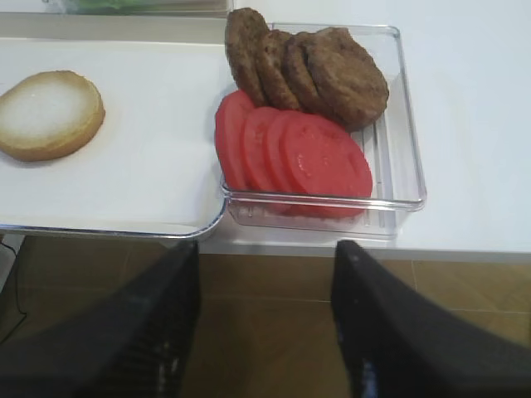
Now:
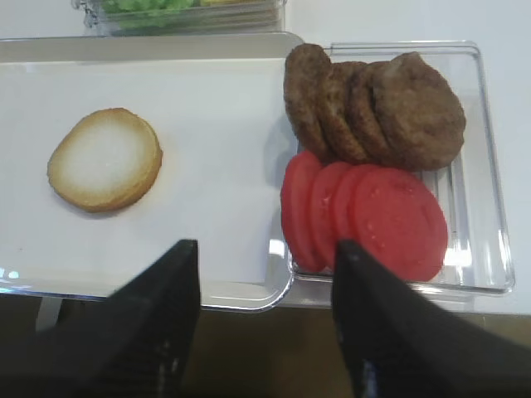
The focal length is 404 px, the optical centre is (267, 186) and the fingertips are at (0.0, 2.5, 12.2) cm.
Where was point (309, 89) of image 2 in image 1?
[249, 43]
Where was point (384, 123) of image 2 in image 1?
[315, 74]
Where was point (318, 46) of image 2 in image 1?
[259, 14]
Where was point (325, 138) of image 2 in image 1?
[262, 88]
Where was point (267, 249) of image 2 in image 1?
[202, 195]
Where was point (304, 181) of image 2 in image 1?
[238, 115]
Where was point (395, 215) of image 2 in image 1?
[323, 155]
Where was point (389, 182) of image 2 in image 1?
[319, 128]
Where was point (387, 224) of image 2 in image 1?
[316, 160]
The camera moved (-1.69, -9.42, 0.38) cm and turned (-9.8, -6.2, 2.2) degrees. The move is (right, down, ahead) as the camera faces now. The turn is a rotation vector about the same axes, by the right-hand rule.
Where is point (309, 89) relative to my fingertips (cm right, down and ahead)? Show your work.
In image 1: (249, 43)
Lens distortion: small
Corrected for the turn = (249, 43) rotated by (9.8, 6.2, -2.2) degrees = (286, -41)
Shift in y = -41 - 89 = -130 px
Pixels from centre = -41 - 186 = -227 px
Depth = (focal length * move down - pixels from centre * move ahead) / shift = (404 * (-9.42) - (-227) * 0.38) / (-130) = (-3805.68 - (-86.26)) / (-130) = -3719.42 / (-130) = 28.6 cm
Right of the camera = (x - centre x) * depth / focal length = (309 - 267) * 28.6 / 404 = 3.0 cm
Down from the camera = (y - centre y) * depth / focal length = (89 - 186) * 28.6 / 404 = -6.9 cm
From the fingertips = (right, down, depth) - fingertips = (3.0, -6.9, 28.6) - (0.0, 2.5, 12.2) = (3.0, -9.4, 16.4) cm
Would closing now pinch that exact spot? no
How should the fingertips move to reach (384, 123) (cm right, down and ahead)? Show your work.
In image 1: (315, 74)
Lens distortion: small
Corrected for the turn = (315, 74) rotated by (9.8, 6.2, -2.2) degrees = (359, -11)
Shift in y = -11 - 123 = -134 px
Pixels from centre = -11 - 186 = -197 px
Depth = (focal length * move down - pixels from centre * move ahead) / shift = (404 * (-9.42) - (-197) * 0.38) / (-134) = (-3805.68 - (-74.86)) / (-134) = -3730.82 / (-134) = 27.8 cm
Right of the camera = (x - centre x) * depth / focal length = (384 - 267) * 27.8 / 404 = 8.1 cm
Down from the camera = (y - centre y) * depth / focal length = (123 - 186) * 27.8 / 404 = -4.3 cm
From the fingertips = (right, down, depth) - fingertips = (8.1, -4.3, 27.8) - (0.0, 2.5, 12.2) = (8.1, -6.8, 15.6) cm
Would closing now pinch that exact spot? no
